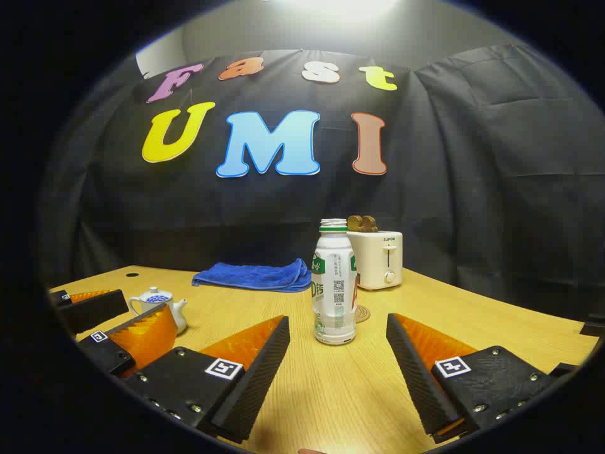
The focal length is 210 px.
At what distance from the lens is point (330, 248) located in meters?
0.24

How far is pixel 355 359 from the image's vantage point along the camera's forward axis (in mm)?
197

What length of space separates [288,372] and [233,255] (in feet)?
1.75

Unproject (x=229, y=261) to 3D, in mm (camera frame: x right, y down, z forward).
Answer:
(-260, 134, 659)

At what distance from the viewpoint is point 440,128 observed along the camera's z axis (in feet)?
2.06

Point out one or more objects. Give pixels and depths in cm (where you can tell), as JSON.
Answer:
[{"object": "white toaster", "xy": [377, 258], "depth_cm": 44.7}, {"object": "teapot", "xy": [154, 295]}, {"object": "round coaster", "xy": [362, 314], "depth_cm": 33.5}, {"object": "uncapped clear water bottle", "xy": [333, 282]}]

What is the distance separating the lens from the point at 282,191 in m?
0.64

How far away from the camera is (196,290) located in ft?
1.50

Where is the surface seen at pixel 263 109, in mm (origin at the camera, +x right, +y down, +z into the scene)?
(-170, -497, 628)

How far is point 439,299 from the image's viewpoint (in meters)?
0.35

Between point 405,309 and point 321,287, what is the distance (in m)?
0.22

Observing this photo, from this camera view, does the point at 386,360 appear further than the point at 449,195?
No

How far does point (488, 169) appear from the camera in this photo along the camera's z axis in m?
0.45

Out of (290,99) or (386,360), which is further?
(290,99)

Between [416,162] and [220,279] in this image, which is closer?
[220,279]

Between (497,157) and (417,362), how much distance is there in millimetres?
782

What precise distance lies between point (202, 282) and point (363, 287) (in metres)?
0.45

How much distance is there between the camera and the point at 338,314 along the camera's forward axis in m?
0.24
